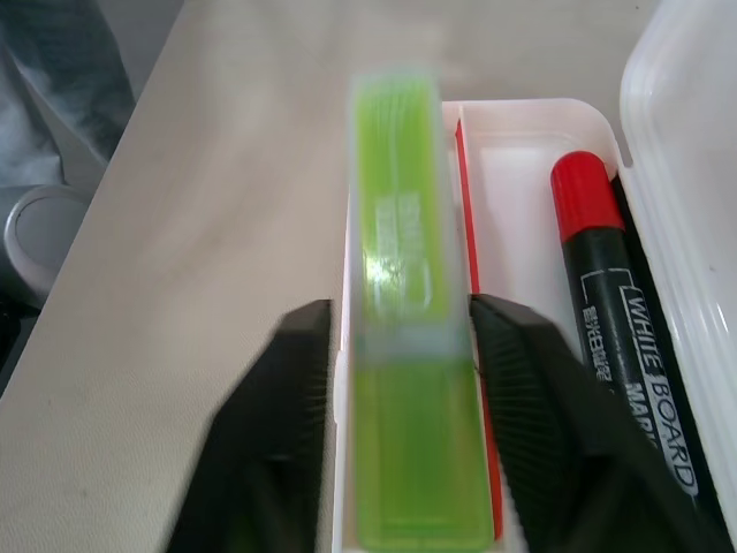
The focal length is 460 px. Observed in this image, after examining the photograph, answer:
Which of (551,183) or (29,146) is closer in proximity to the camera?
(551,183)

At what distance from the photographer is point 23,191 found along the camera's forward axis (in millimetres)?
299

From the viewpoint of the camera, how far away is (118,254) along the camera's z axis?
16.5 cm

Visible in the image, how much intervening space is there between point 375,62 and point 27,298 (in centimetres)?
25.9

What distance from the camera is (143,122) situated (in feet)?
0.638

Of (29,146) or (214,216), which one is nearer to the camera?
(214,216)

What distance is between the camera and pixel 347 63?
19.8cm

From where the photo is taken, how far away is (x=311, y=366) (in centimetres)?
7.3

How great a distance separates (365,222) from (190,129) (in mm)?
118

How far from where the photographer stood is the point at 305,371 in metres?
0.072

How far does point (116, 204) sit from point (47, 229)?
16.7cm

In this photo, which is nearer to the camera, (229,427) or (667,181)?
(229,427)

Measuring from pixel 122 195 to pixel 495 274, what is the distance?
0.144 m

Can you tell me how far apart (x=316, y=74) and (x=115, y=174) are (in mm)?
93

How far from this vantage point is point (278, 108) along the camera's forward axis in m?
0.189

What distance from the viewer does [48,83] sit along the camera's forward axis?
0.747 metres

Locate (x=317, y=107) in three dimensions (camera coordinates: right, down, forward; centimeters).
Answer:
(-1.8, -6.9, 18.7)

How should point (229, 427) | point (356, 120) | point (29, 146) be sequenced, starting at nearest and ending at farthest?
point (229, 427) < point (356, 120) < point (29, 146)

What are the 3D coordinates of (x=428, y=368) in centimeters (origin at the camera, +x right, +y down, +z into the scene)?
(1.3, 1.8, 9.1)

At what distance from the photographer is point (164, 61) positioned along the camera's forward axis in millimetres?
211

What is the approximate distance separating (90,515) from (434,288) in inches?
4.53

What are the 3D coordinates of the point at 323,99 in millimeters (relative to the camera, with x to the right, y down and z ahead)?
(-16, -74, 189)

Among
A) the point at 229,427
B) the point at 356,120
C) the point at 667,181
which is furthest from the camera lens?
the point at 667,181
